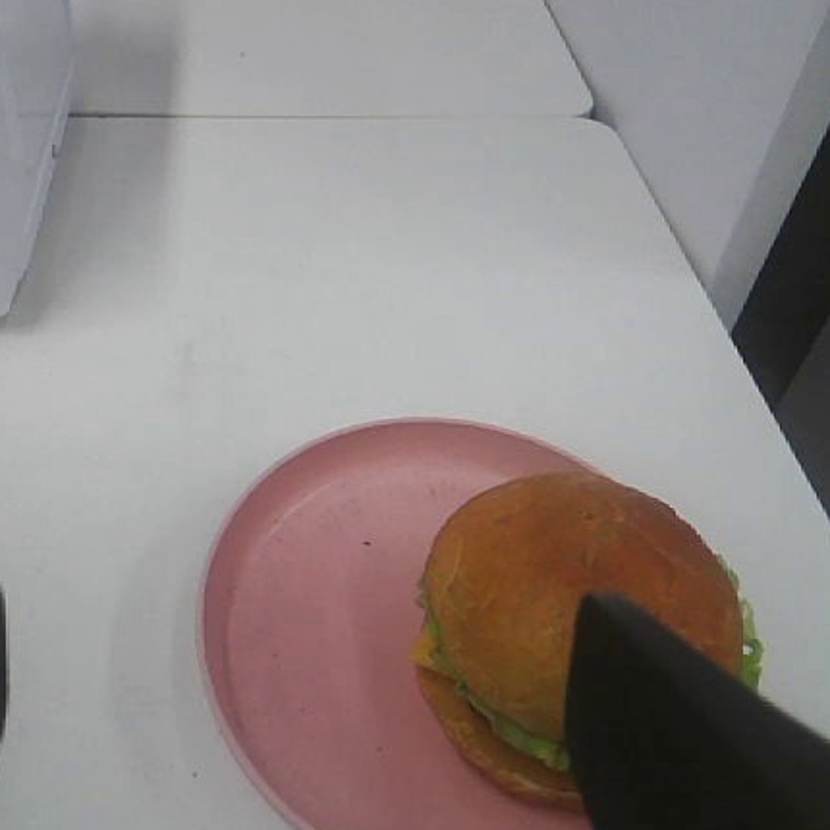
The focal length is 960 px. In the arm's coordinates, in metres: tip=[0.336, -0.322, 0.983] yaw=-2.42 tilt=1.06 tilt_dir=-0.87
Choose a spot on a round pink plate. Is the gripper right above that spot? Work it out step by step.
Round pink plate: pixel (311, 593)
Going straight down, the gripper lands: below the image
Error right in the image ≈ 0.019 m
Error up in the image ≈ 0.146 m
Image right, in the arm's axes = (cos(yaw), sin(yaw)) = (cos(-2.42), sin(-2.42)) = (-0.751, -0.661)
Image up, in the arm's axes = (-sin(yaw), cos(yaw)) = (0.661, -0.751)
Move = error right · image right + error up · image up = 0.019 · (-0.751, -0.661) + 0.146 · (0.661, -0.751) = (0.082, -0.122) m
Goal = tip + move = (0.336, -0.322) + (0.082, -0.122) = (0.418, -0.444) m
Distance to move = √(0.082² + (-0.122)²) = 0.147 m
Lined up (within 0.02 m)? 0.147 ≥ 0.02, so no
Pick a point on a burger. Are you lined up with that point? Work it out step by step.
Burger: pixel (553, 564)
Going straight down, the gripper lands: below the image
Error right in the image ≈ 0.088 m
Error up in the image ≈ 0.102 m
Image right, in the arm's axes = (cos(yaw), sin(yaw)) = (cos(-2.42), sin(-2.42)) = (-0.751, -0.661)
Image up, in the arm's axes = (-sin(yaw), cos(yaw)) = (0.661, -0.751)
Move = error right · image right + error up · image up = 0.088 · (-0.751, -0.661) + 0.102 · (0.661, -0.751) = (0.001, -0.135) m
Goal = tip + move = (0.336, -0.322) + (0.001, -0.135) = (0.337, -0.457) m
Distance to move = √(0.001² + (-0.135)²) = 0.135 m
Lined up (within 0.02 m)? 0.135 ≥ 0.02, so no
